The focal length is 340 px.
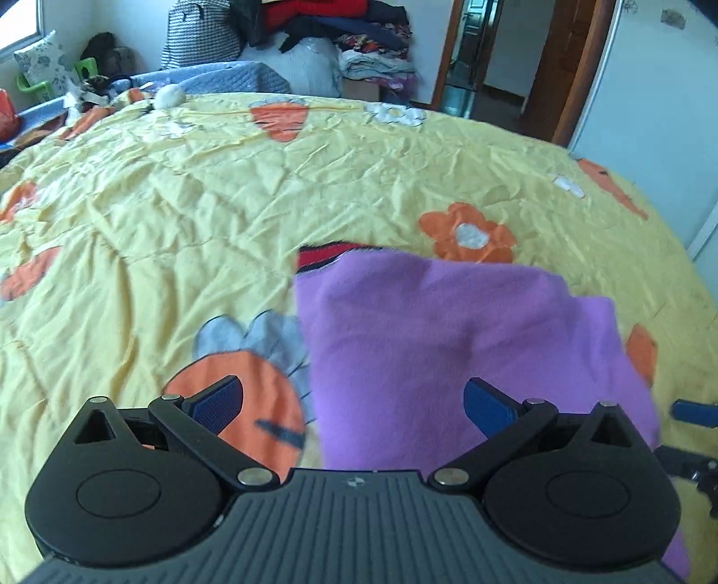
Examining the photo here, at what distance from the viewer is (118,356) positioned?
17.8 centimetres

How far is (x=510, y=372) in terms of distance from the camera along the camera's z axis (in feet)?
0.60

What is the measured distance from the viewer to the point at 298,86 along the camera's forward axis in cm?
142.7

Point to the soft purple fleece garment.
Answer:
(448,341)

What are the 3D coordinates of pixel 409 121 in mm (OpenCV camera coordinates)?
(83, -276, 458)

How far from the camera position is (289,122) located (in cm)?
41.5

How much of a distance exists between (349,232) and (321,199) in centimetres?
5.4

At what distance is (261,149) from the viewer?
0.36 m

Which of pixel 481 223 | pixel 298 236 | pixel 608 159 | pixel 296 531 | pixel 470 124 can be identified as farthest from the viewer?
pixel 608 159

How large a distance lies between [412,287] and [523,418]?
0.14 metres

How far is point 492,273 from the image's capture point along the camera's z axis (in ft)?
0.72

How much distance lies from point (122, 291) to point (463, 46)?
433.8 cm

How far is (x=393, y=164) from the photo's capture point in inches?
14.25

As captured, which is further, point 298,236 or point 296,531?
point 298,236

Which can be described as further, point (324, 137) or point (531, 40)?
point (531, 40)

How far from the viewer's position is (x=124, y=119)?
1.406 feet

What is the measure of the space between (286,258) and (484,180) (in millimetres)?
265

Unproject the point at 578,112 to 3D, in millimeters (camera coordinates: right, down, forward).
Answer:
(913, -773, 973)
